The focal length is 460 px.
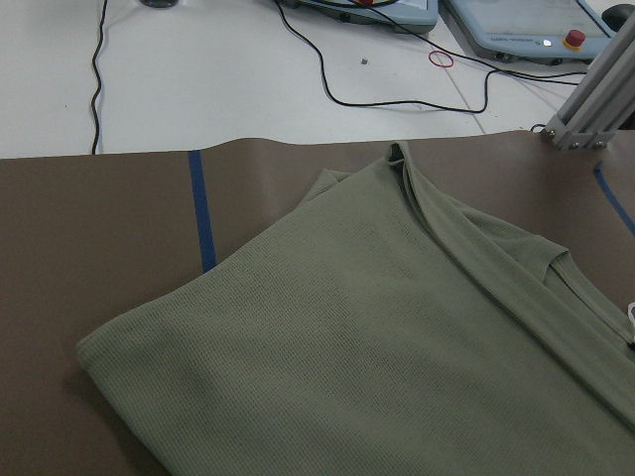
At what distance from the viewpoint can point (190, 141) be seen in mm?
547

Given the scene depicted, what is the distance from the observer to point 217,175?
1.272ft

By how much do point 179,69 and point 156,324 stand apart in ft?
1.41

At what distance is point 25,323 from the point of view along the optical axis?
0.958 ft

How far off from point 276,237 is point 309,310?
66mm

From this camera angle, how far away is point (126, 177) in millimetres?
370

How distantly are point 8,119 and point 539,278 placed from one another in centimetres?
57.3

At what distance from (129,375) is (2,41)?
0.54 metres

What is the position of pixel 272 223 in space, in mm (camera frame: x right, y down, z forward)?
(-37, -14, 371)

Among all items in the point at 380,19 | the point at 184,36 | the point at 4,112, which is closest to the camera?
the point at 4,112

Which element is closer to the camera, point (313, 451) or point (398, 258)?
point (313, 451)

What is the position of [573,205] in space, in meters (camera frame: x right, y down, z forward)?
(0.246, -0.034, 0.443)

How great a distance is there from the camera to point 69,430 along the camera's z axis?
0.26m

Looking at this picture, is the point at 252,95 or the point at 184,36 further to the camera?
the point at 184,36

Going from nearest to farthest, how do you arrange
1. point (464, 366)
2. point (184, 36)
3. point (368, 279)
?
1. point (464, 366)
2. point (368, 279)
3. point (184, 36)

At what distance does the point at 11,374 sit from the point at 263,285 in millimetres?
163

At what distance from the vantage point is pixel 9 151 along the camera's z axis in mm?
491

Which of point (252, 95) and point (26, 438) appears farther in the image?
point (252, 95)

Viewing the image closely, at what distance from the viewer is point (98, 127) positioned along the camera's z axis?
0.53 meters

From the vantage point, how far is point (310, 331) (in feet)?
1.06

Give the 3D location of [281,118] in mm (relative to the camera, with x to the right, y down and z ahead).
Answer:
(-48, -159, 599)

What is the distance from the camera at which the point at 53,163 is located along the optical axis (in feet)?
1.20

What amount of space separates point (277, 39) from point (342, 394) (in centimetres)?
57.0
